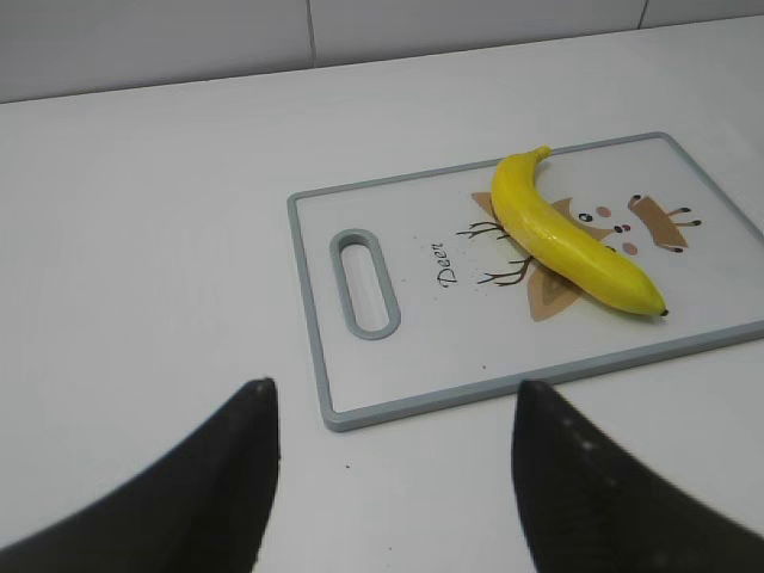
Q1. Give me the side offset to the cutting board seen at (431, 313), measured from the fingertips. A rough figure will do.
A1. right by 3cm

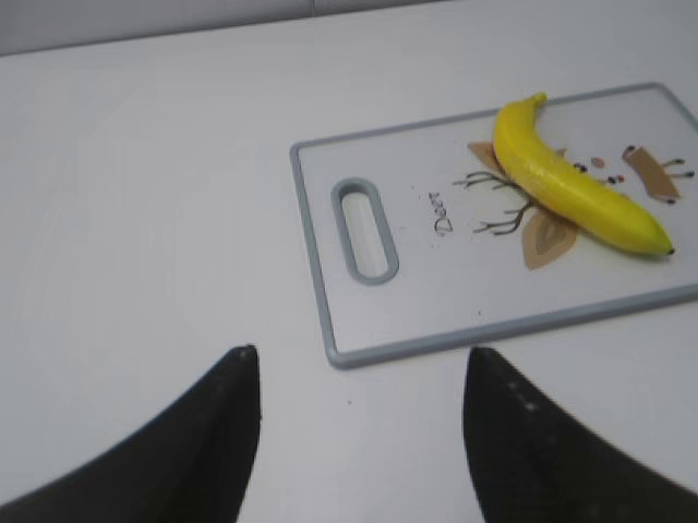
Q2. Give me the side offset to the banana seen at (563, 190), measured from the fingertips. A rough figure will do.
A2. right by 15cm

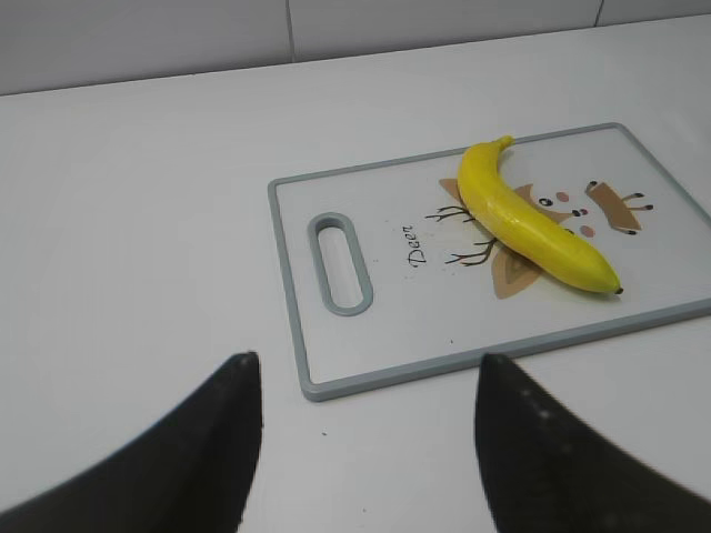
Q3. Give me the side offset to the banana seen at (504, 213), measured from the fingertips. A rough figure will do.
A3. right by 11cm

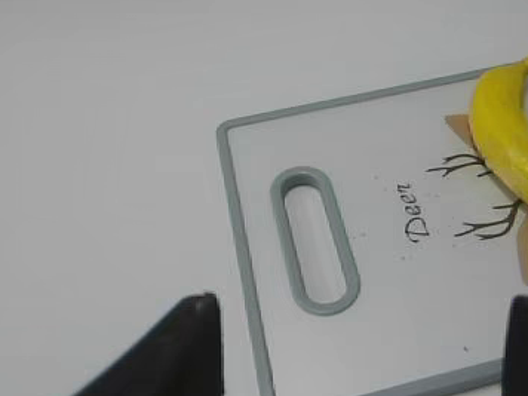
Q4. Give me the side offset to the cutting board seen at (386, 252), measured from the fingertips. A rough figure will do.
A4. right by 2cm

